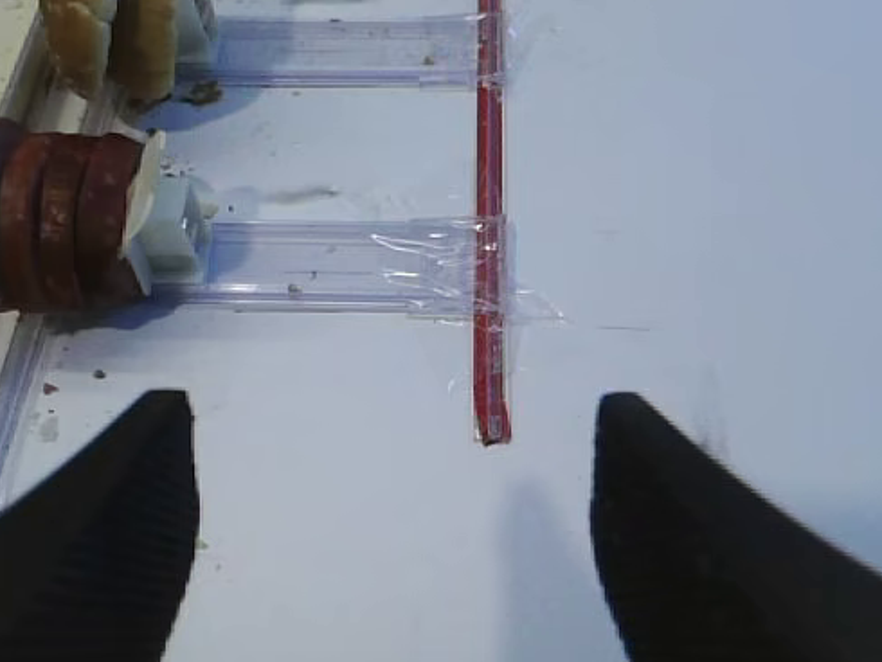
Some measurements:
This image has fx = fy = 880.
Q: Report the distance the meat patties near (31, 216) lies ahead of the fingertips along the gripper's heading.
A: 0.142m
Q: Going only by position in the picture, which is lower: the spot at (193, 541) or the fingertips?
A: the spot at (193, 541)
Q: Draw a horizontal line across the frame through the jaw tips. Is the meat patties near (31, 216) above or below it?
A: above
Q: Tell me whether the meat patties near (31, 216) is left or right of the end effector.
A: left
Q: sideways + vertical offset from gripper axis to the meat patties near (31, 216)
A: 0.106m to the left, 0.021m down
